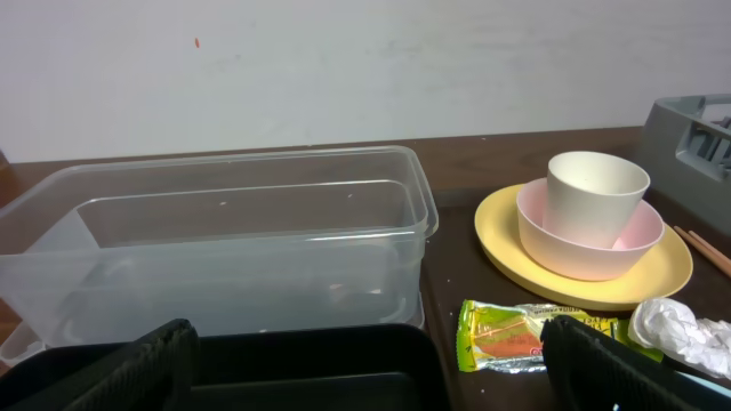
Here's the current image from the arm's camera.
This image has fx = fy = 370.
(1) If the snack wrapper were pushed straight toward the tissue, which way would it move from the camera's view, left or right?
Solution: right
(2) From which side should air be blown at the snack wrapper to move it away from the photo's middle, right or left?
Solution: left
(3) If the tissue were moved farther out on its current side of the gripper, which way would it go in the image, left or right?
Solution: right
